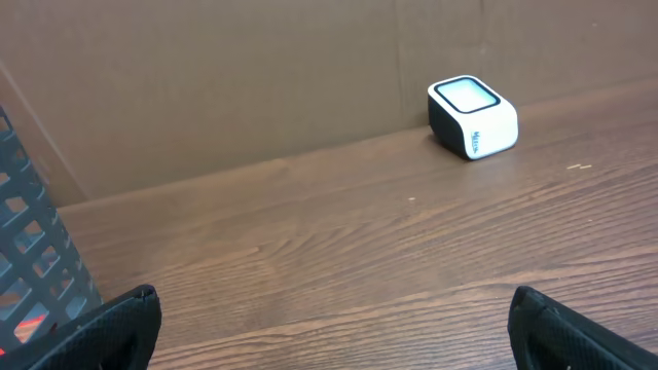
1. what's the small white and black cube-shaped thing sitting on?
It's sitting on a brown wood-grain surface, near the base of the tan panel at the back.
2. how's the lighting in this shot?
It's fairly soft and even but a bit dim, with no harsh shadows.
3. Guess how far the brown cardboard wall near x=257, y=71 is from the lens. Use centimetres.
Close to 55.3 centimeters.
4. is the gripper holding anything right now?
No, nothing between the fingers.
